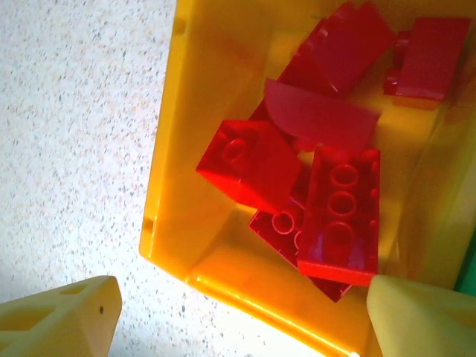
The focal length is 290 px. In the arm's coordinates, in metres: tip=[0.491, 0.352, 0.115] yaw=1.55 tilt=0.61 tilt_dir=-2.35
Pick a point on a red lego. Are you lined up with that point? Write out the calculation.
Red lego: pixel (339, 234)
Going straight down, the gripper lands at: (300, 241)
Gap right in the picture: about 0.024 m
Gap up in the picture: about 0.010 m
Picture right, in the arm's axes = (cos(yaw), sin(yaw)) = (cos(1.55), sin(1.55)) = (0.021, 1.000)
Picture up, in the arm's axes = (-sin(yaw), cos(yaw)) = (-1.000, 0.021)
Move = gap right * picture right + gap up * picture up = 0.024 * (0.021, 1.000) + 0.010 * (-1.000, 0.021) = (-0.009, 0.024) m
Goal = tip + move = (0.491, 0.352) + (-0.009, 0.024) = (0.482, 0.376) m
Length of the move = sqrt((-0.009)^2 + 0.024^2) = 0.026 m
Lined up (within 0.02 m)? 0.026 >= 0.02, so no
